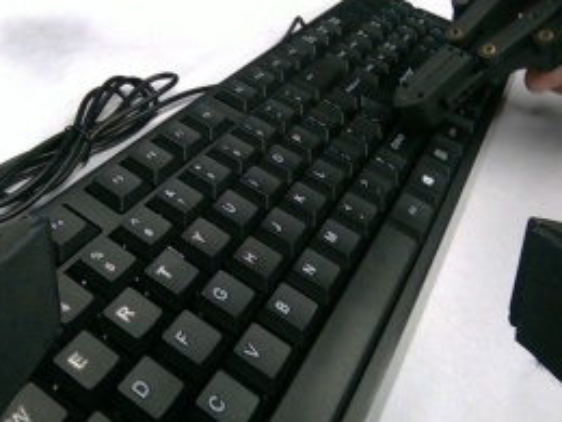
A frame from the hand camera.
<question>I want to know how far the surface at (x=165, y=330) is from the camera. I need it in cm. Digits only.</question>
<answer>14.3</answer>
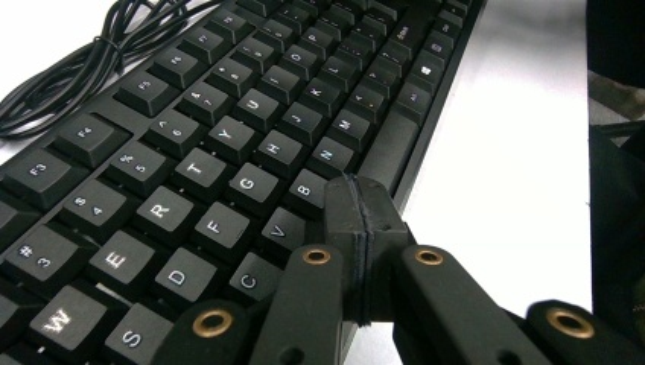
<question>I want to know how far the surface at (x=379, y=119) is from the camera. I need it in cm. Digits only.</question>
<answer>15.5</answer>
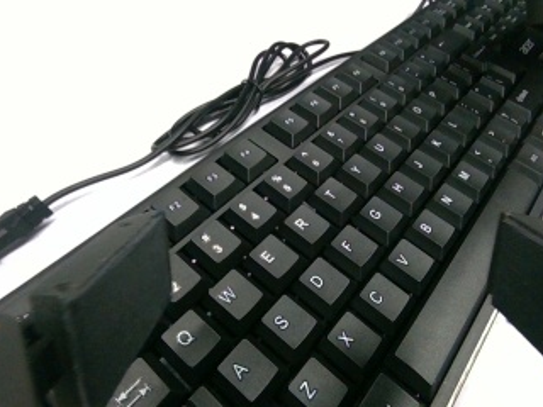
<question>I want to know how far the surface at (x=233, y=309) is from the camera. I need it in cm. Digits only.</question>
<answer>11.9</answer>
